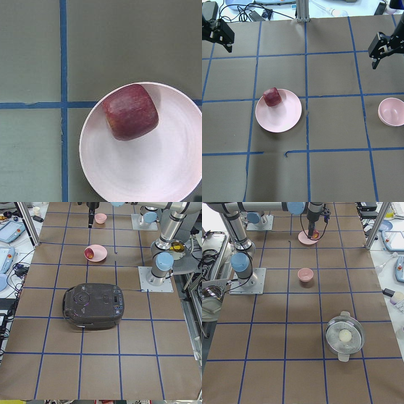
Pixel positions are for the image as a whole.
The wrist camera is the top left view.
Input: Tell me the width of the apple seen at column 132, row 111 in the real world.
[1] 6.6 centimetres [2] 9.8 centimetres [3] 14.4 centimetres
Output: 1
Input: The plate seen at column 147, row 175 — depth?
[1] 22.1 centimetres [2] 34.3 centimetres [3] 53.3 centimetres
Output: 3
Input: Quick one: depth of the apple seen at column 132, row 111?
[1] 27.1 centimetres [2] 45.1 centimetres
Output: 2
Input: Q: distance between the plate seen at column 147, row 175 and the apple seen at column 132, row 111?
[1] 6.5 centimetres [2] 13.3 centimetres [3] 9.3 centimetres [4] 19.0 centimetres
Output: 2
